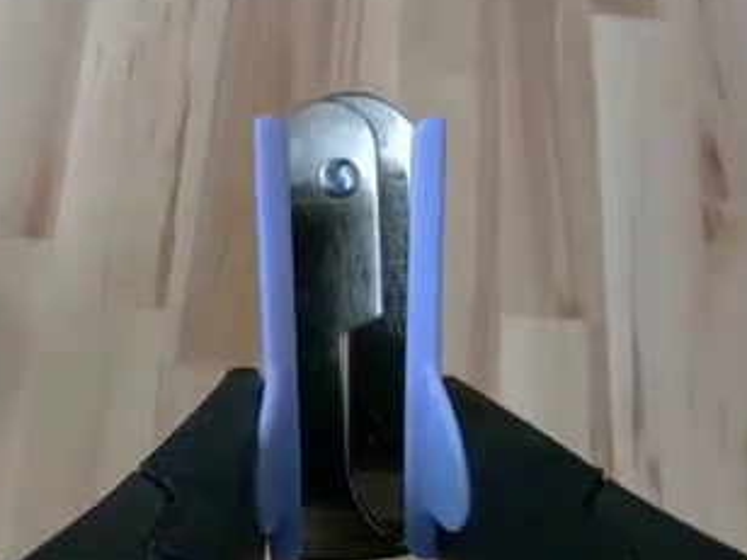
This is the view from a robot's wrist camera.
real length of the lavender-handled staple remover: 0.06 meters
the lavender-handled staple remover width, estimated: 0.02 meters
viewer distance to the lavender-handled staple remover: 0.09 meters
